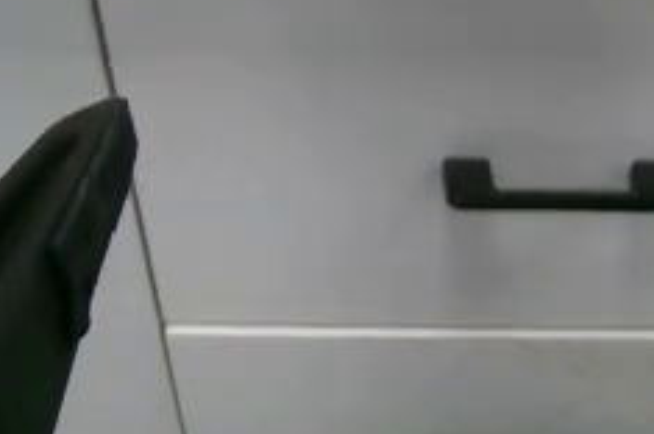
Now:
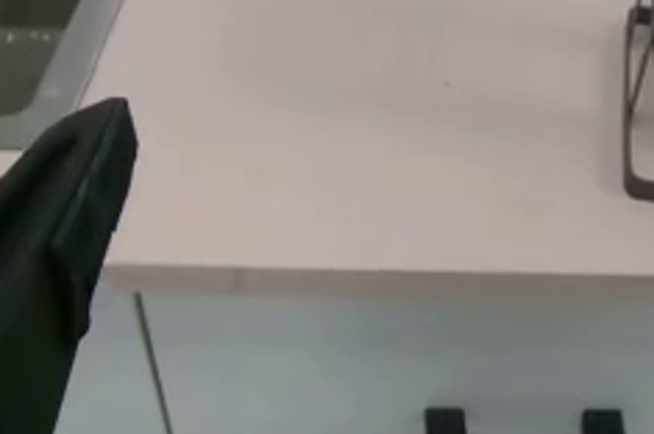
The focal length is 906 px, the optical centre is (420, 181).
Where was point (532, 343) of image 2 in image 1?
[576, 36]
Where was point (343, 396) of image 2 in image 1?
[345, 124]
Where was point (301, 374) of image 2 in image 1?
[294, 85]
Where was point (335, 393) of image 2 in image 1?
[335, 119]
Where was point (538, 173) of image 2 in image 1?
out of view
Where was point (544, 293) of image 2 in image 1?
out of view
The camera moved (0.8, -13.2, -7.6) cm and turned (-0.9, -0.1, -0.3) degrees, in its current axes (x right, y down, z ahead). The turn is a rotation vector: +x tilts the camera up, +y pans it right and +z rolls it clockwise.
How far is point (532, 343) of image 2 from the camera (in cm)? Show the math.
Match in image 1: (576, 36)
Lens distortion: small
Without the rotation = (576, 36) rotated by (0.9, 0.1, 0.3) degrees = (579, 22)
Disparity in y = 22 − 343 = -321 px
Pixels from centre = 22 − 181 = -159 px
Depth = (focal length × move down − pixels from centre × move ahead) / disparity = (906 × (-13.2) − (-159) × (-7.6)) / (-321) = (-11959.2 − 1208.4) / (-321) = -13167.6 / (-321) = 41.0 cm
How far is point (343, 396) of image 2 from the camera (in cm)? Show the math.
Match in image 1: (345, 124)
Lens distortion: small
Without the rotation = (345, 124) rotated by (0.9, 0.1, 0.3) degrees = (347, 109)
Disparity in y = 109 − 396 = -287 px
Pixels from centre = 109 − 181 = -72 px
Depth = (focal length × move down − pixels from centre × move ahead) / disparity = (906 × (-13.2) − (-72) × (-7.6)) / (-287) = (-11959.2 − 547.2) / (-287) = -12506.4 / (-287) = 43.6 cm
